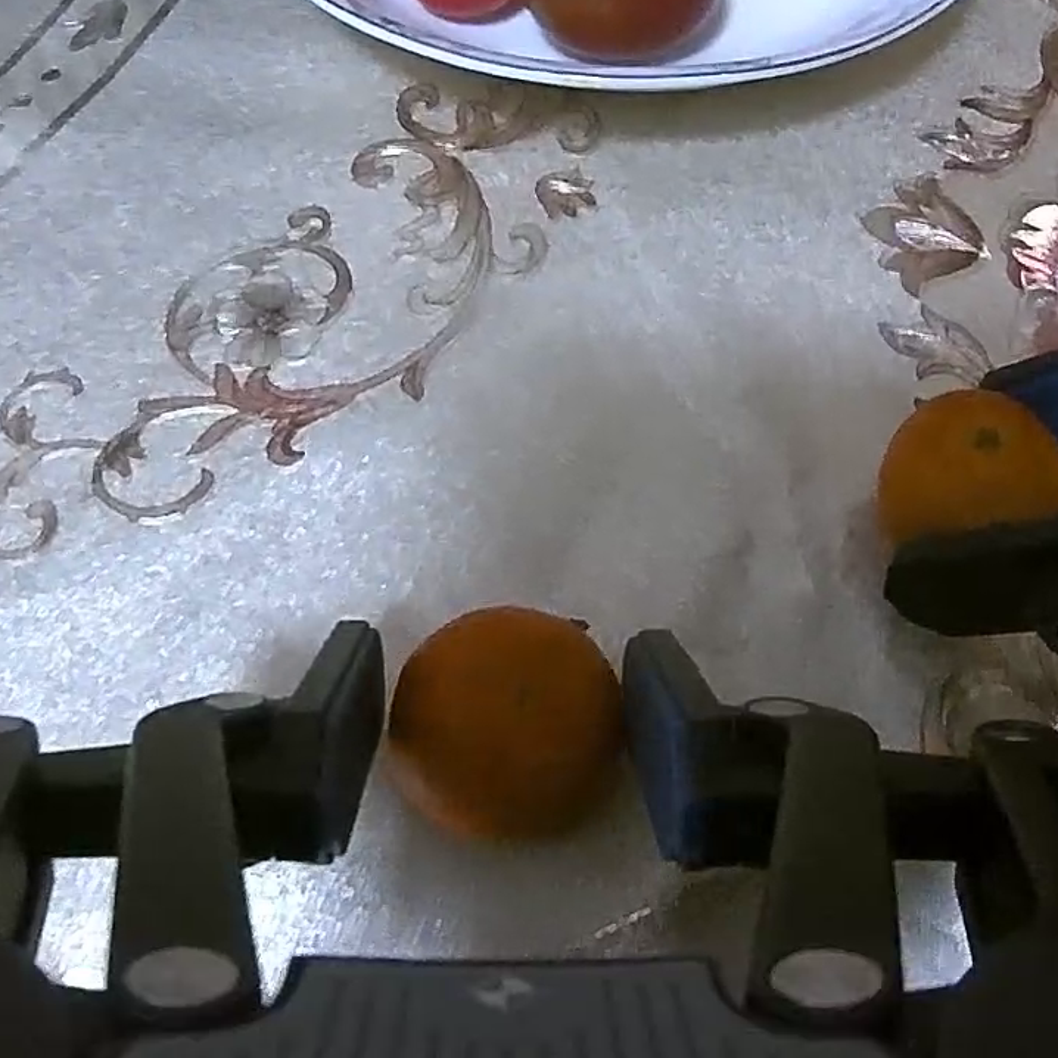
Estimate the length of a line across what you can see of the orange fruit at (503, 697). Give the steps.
Physical size ≈ 3.3 cm
Edges: (503, 607), (503, 837)
Size in pixels = 837 − 607 = 230 px
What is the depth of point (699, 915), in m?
0.152
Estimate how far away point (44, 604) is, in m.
0.182
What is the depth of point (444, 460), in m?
0.193
